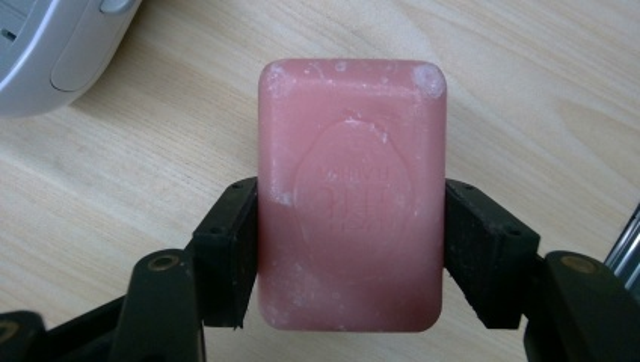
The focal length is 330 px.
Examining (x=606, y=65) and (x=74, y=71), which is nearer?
(x=74, y=71)

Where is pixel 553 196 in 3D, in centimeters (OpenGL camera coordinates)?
(11.1, -0.8, -15.5)

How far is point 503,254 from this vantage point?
6.7 cm

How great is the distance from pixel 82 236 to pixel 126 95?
0.07 metres

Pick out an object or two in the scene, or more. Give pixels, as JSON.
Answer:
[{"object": "pink soap bar", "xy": [350, 196]}]

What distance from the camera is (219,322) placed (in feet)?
0.23

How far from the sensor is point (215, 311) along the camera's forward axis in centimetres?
7.1

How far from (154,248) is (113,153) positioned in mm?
49

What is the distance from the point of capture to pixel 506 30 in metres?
0.15

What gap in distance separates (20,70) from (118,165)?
2.54 inches

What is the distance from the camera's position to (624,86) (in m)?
0.15

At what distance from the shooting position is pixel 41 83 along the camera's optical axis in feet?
0.34

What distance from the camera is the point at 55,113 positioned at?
153 millimetres

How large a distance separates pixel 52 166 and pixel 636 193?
0.28m

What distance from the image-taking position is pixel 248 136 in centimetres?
15.4

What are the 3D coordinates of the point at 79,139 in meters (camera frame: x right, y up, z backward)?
(-0.114, 0.019, -0.154)

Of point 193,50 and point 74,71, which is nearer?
point 74,71
